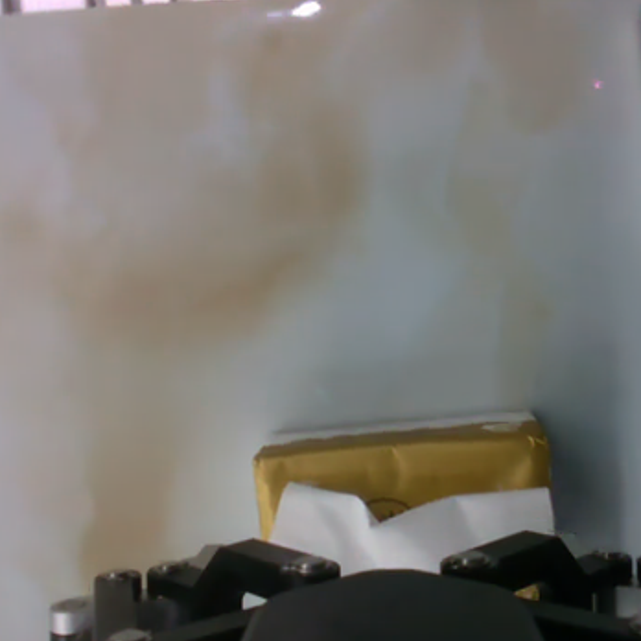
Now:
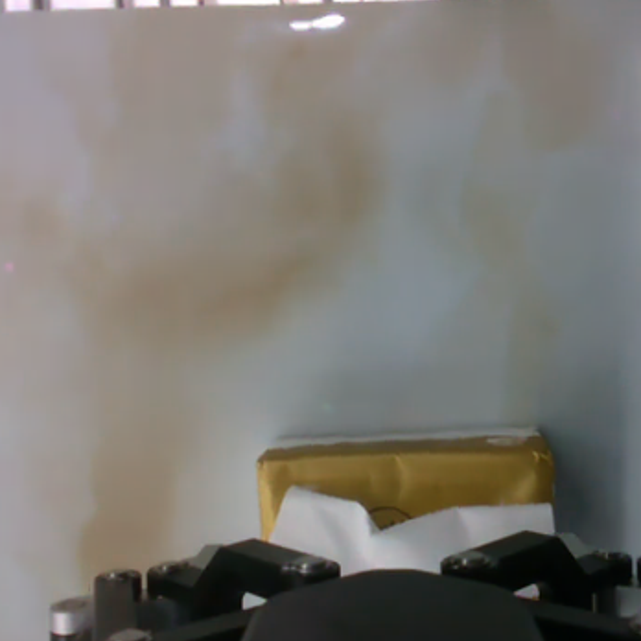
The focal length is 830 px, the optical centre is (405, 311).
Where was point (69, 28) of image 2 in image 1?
[41, 31]
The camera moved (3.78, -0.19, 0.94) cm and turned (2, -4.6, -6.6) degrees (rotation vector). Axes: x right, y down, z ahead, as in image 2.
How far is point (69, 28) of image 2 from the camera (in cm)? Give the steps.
Match in image 1: (41, 31)
Lens distortion: small
Without the rotation = (41, 31) rotated by (-2, 4.6, 6.6) degrees = (153, 36)
Parallax in x = 153 - 69 = 84 px
Pixels from centre = 153 - 405 = -252 px
Depth = (focal length · move right - pixels from centre · move ahead) / parallax = (830 · 3.78 - (-252) · 0.94) / 84 = (3137.4 - (-236.88)) / 84 = 3374.28 / 84 = 40.2 cm
